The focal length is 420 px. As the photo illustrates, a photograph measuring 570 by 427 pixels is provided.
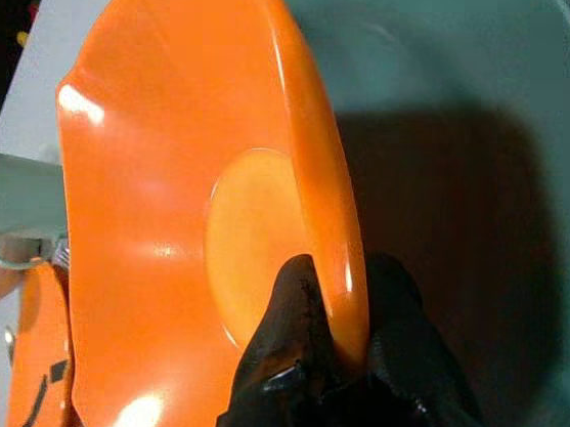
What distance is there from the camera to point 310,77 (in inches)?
2.58

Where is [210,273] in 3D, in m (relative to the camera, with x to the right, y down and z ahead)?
(-0.034, 0.027, 0.190)

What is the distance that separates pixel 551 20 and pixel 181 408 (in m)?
0.183

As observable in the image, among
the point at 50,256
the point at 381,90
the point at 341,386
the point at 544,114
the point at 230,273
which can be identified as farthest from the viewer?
the point at 50,256

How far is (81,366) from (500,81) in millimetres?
205

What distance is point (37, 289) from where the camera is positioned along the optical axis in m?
0.453

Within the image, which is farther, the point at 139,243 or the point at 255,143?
the point at 139,243

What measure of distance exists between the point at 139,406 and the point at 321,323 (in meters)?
0.152

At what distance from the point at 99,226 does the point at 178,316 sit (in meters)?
0.058

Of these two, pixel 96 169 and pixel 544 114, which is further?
pixel 96 169

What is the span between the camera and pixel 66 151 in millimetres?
197

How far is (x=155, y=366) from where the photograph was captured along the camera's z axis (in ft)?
0.623

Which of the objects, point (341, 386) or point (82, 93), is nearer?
point (341, 386)

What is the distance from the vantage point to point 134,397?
0.607 ft

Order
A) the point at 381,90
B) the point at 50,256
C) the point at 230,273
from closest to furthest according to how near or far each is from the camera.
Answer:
the point at 381,90 → the point at 230,273 → the point at 50,256

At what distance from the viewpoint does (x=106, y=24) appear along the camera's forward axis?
0.152 metres

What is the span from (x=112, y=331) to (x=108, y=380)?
0.022 meters

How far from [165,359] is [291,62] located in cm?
16.3

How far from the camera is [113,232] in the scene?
0.202 m

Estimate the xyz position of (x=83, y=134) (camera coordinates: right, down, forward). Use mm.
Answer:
(-91, -36, 191)

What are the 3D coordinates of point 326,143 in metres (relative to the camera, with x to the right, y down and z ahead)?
(0.006, -0.011, 0.063)

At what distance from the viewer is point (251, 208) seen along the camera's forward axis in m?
0.161

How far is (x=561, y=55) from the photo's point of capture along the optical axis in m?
0.090
